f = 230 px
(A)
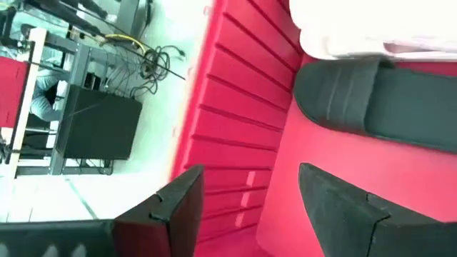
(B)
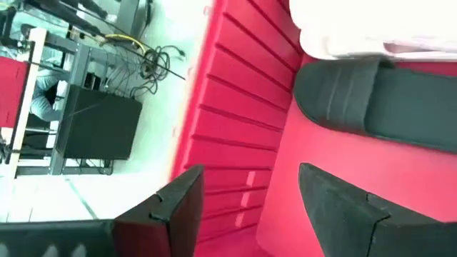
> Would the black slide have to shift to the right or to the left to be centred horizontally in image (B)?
Left
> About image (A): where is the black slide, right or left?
Right
